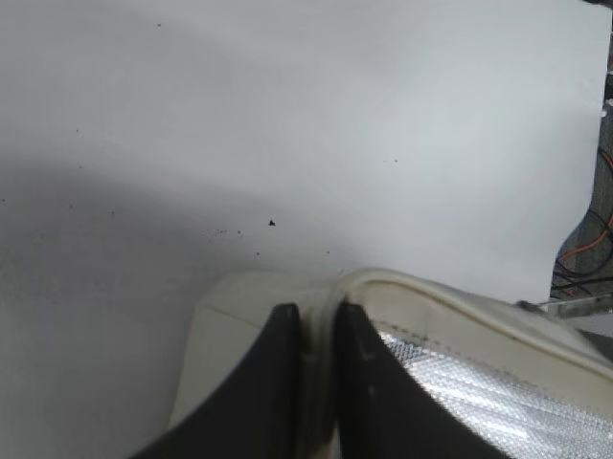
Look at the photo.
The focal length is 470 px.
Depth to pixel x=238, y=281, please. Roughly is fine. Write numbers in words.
two hundred fifty-six millimetres
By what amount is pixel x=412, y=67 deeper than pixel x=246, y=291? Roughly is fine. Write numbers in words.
sixty-eight millimetres
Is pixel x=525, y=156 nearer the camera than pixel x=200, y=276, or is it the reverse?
pixel x=200, y=276
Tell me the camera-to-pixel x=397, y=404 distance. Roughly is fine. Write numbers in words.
seventy-six millimetres
